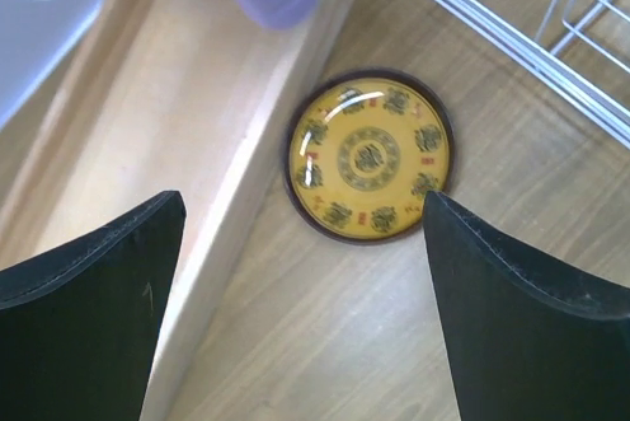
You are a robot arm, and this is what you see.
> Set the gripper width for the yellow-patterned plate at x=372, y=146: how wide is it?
14.5 cm
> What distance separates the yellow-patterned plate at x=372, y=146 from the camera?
42.9 cm
